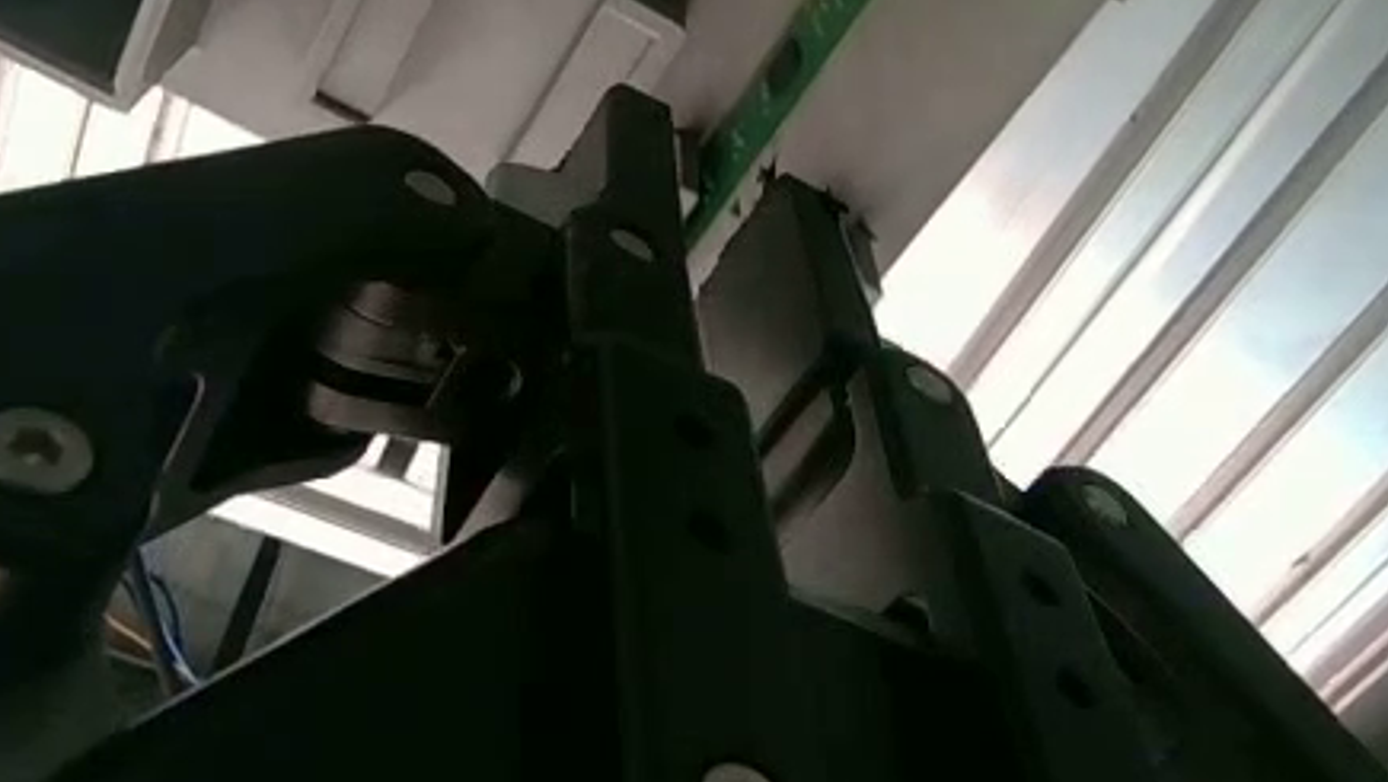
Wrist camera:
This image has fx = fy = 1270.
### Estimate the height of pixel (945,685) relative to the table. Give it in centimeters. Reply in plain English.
Pixel (945,685) is 19.3 cm above the table.

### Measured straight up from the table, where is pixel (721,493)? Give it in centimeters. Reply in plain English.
Pixel (721,493) is 18.6 cm above the table.

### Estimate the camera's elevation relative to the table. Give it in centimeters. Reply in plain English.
The lens's height over the table is 25.3 cm.

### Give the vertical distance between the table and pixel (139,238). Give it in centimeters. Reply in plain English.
Pixel (139,238) is 17.5 cm above the table.

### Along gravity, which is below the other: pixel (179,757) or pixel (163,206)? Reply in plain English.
The one that's lower is pixel (163,206).

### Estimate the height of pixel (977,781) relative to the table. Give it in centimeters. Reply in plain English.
Measured up from the table, pixel (977,781) is at 20.2 cm.

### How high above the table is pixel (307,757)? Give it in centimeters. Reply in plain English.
Measured up from the table, pixel (307,757) is at 21.1 cm.

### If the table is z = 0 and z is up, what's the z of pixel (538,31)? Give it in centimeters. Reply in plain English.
Measured up from the table, pixel (538,31) is at 0.0 cm.

